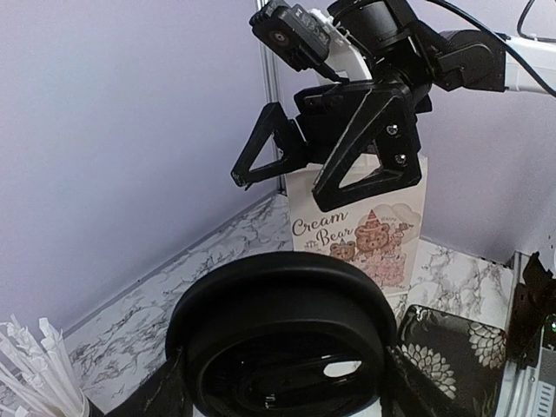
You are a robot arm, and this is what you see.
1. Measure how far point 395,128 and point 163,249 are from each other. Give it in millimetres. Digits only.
656
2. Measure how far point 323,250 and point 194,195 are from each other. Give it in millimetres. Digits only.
406
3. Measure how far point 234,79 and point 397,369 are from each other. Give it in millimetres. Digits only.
773
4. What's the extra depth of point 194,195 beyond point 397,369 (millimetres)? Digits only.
646
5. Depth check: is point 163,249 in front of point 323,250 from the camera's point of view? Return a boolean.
False
